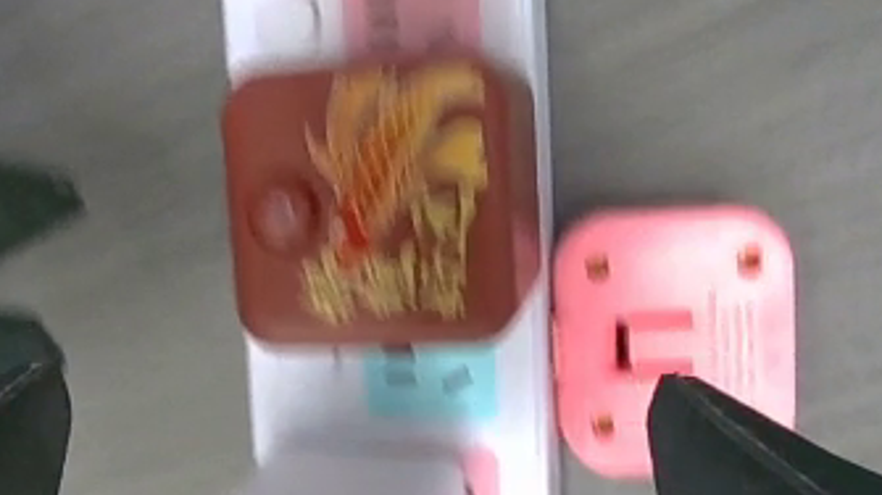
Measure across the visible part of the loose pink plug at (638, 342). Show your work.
Real size ≈ 5.7 cm
Edge pixels: (554, 342), (796, 342)
Size in pixels = 796 − 554 = 242 px
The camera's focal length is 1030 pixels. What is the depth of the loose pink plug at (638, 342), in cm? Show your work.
Depth = focal length × real size / size in pixels = 1030 × 5.7 / 242 = 24.3 cm
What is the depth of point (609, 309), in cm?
25.2
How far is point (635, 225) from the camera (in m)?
0.249
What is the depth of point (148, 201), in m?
0.305
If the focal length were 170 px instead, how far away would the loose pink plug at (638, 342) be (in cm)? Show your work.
Depth = focal length × real size / size in pixels = 170 × 5.7 / 242 = 4.0 cm
